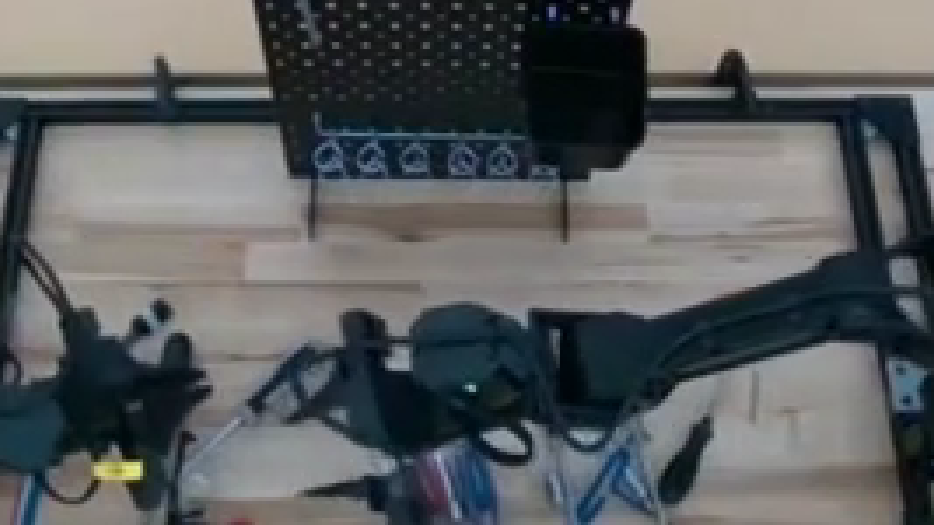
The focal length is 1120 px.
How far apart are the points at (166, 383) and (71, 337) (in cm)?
11.0
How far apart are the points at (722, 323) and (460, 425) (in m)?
0.205
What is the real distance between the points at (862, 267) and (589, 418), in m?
0.207
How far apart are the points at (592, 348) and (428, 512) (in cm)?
17.5
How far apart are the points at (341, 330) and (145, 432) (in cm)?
19.1
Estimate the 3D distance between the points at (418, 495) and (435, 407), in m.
0.066
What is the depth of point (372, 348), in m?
0.852
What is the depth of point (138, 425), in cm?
91.0
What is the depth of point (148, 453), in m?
0.885
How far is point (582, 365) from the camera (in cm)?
78.4
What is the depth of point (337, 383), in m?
0.859
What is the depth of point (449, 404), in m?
0.815
